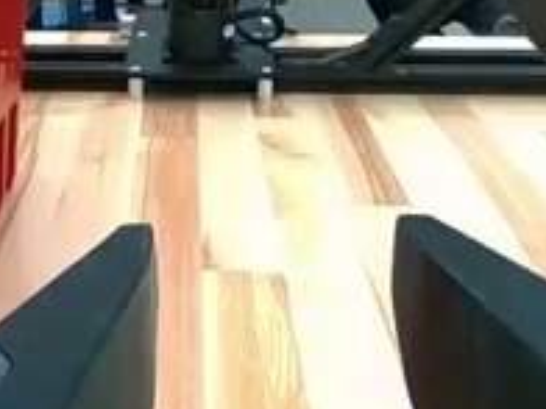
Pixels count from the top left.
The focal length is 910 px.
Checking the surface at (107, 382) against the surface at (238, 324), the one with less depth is the surface at (107, 382).
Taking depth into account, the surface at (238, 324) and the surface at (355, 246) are 11 centimetres apart.
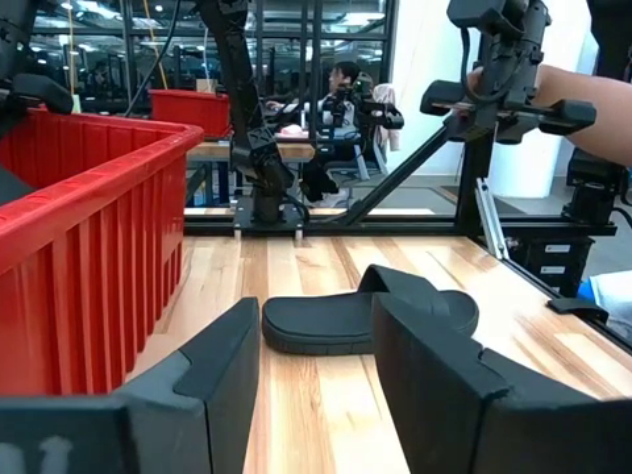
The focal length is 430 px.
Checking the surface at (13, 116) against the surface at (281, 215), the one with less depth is the surface at (13, 116).
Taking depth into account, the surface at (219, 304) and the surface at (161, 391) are 48 centimetres apart.
